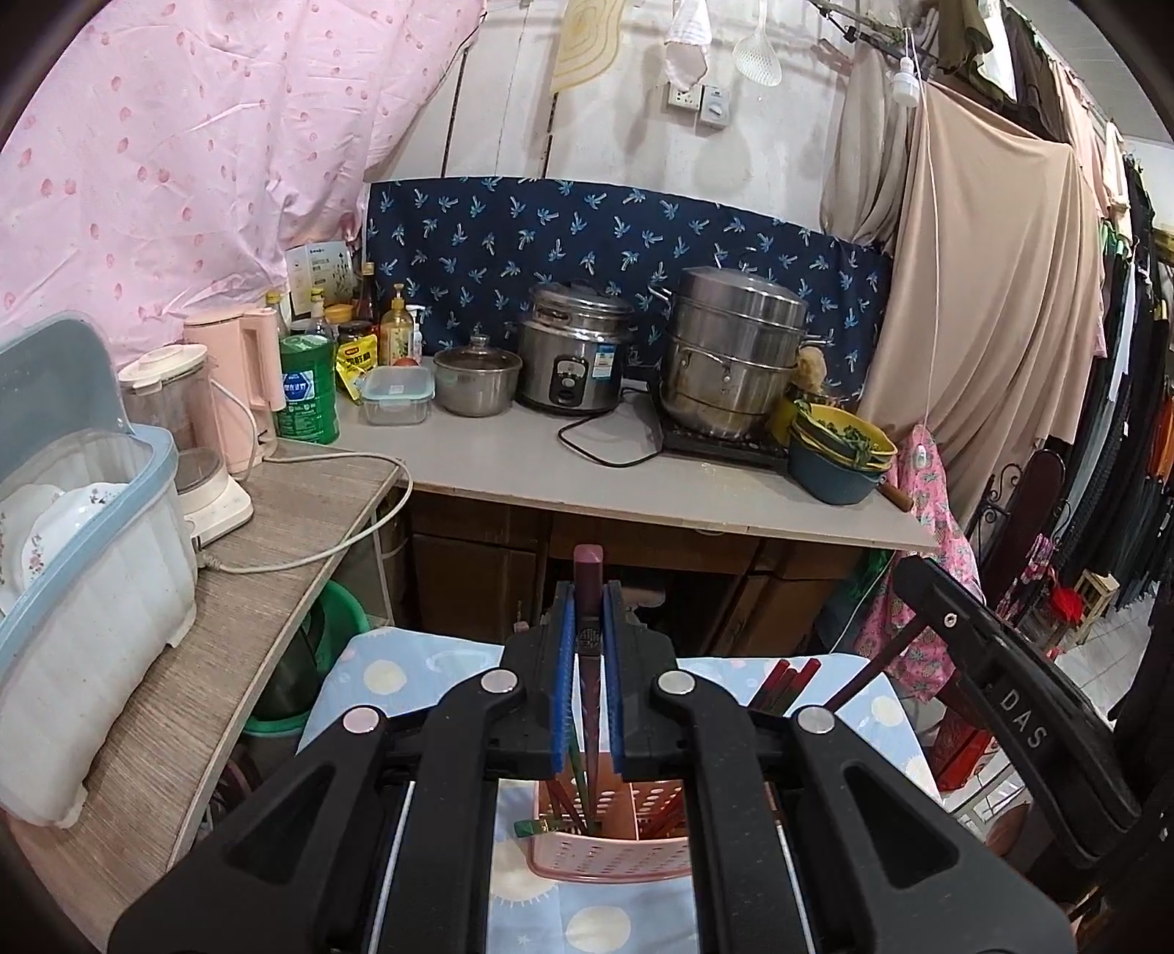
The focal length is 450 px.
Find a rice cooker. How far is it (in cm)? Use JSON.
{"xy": [572, 339], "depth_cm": 87.6}
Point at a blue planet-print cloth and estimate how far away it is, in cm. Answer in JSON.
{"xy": [397, 671], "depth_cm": 41.8}
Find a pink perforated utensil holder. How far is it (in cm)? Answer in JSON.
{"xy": [617, 856], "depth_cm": 21.2}
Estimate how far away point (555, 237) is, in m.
1.014
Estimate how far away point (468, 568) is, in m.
0.900
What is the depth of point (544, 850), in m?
0.221
